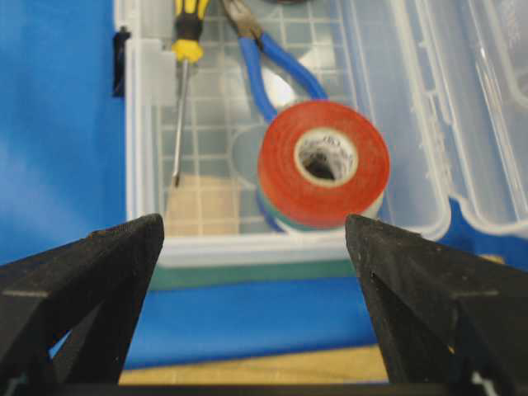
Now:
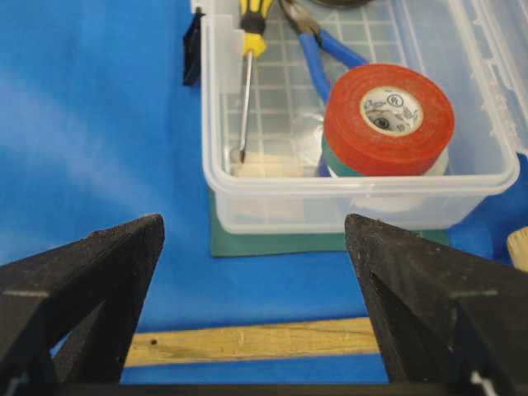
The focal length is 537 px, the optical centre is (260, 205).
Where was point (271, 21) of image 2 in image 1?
[209, 19]
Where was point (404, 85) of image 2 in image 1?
[340, 126]
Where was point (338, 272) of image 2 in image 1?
[273, 306]
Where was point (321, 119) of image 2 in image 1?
[260, 135]
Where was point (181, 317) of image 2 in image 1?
hidden
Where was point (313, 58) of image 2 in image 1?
[254, 68]
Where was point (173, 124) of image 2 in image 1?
[104, 143]
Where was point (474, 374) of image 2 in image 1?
on the gripper
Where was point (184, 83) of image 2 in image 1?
[113, 95]
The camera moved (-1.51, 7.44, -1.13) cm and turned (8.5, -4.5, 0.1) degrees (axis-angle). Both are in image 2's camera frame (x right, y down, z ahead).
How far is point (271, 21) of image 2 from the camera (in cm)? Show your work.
Same point in image 1: (209, 19)
Lens distortion: small
Without the rotation = (209, 19) rotated by (-8.5, 4.5, -0.1) degrees = (252, 105)
Parallax in y = 105 − 21 = 84 px
Pixels from centre = 105 − 205 = -100 px
Depth = (focal length × move down − pixels from centre × move ahead) ÷ parallax = (537 × 7.44 − (-100) × (-1.13)) ÷ 84 = (3995.28 − 113) ÷ 84 = 3882.28 ÷ 84 = 46.2 cm
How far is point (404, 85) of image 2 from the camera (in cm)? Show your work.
Same point in image 1: (340, 126)
Lens distortion: small
Without the rotation = (340, 126) rotated by (-8.5, 4.5, -0.1) degrees = (383, 206)
Parallax in y = 206 − 85 = 121 px
Pixels from centre = 206 − 205 = 1 px
Depth = (focal length × move down − pixels from centre × move ahead) ÷ parallax = (537 × 7.44 − 1 × (-1.13)) ÷ 121 = (3995.28 − (-1.13)) ÷ 121 = 3996.41 ÷ 121 = 33.0 cm
